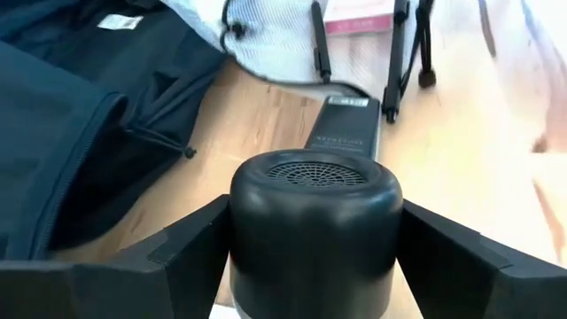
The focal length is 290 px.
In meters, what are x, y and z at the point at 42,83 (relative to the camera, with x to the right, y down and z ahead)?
(-0.141, -0.045, 0.164)

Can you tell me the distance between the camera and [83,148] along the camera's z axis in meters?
0.150

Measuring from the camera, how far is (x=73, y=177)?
0.476 feet

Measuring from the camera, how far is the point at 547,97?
7.72 inches

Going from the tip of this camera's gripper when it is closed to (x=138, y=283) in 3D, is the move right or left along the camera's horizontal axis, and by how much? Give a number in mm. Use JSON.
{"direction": "left", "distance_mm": 35}

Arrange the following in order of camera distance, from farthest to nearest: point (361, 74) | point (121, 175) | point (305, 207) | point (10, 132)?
point (361, 74)
point (121, 175)
point (10, 132)
point (305, 207)

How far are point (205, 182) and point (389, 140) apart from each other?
0.478 feet

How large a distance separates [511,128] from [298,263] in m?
0.193

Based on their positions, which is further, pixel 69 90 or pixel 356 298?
pixel 69 90

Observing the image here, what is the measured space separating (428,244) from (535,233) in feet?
0.395

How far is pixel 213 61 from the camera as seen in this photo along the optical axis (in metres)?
0.253

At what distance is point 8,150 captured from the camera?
0.146 m

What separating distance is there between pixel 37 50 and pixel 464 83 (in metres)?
0.477

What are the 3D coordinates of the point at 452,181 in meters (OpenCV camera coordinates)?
(0.105, 0.012, 0.180)

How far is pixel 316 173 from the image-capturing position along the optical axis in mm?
94

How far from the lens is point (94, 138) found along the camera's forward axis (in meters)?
0.155

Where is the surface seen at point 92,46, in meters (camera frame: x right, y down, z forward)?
(-0.259, -0.155, 0.380)

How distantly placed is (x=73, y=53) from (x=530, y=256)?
48.4 cm

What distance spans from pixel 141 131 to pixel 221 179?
2.64 inches

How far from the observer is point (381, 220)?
3.05 inches

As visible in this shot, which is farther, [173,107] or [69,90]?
[173,107]

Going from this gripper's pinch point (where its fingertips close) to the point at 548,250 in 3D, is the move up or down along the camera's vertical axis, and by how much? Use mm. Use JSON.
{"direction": "down", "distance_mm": 26}

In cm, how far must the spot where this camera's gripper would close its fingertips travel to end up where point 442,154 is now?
12.8

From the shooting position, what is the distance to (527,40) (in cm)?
22.9

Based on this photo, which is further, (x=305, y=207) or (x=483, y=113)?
(x=483, y=113)

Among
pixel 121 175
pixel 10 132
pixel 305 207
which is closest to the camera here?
pixel 305 207

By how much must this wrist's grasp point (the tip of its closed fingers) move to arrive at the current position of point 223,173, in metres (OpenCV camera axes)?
(-0.060, -0.010, 0.121)
